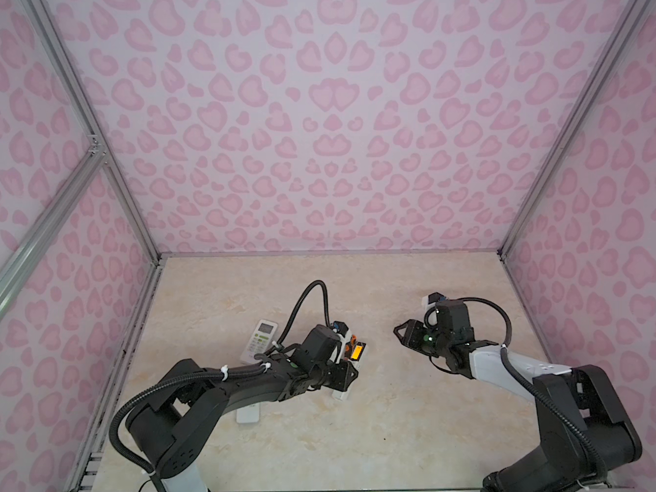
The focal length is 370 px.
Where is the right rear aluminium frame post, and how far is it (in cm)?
(637, 4), 72.7 cm
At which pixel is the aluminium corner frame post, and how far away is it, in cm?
(33, 2), 70.4 cm
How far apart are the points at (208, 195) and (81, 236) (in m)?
0.352
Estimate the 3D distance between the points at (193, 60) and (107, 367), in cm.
80.7
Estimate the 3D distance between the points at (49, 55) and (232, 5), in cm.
39.6
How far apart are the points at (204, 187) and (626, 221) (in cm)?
104.6
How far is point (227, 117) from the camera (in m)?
0.923
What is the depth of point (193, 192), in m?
1.081
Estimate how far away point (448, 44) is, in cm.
80.9
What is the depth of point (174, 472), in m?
0.476
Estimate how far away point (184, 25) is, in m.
0.775
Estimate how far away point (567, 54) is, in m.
0.819
